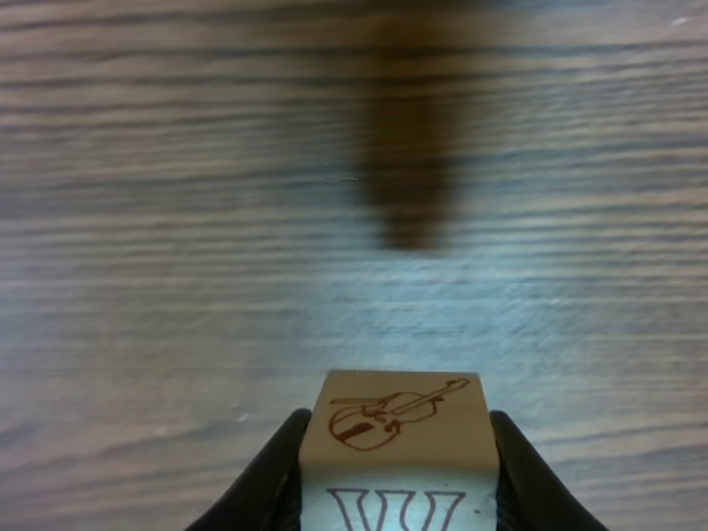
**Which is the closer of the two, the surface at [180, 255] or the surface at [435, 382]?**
the surface at [435, 382]

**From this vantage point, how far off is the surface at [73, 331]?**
approximately 16.0 cm

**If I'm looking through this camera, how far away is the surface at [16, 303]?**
approximately 15.7 cm

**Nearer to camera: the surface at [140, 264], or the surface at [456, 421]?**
the surface at [456, 421]

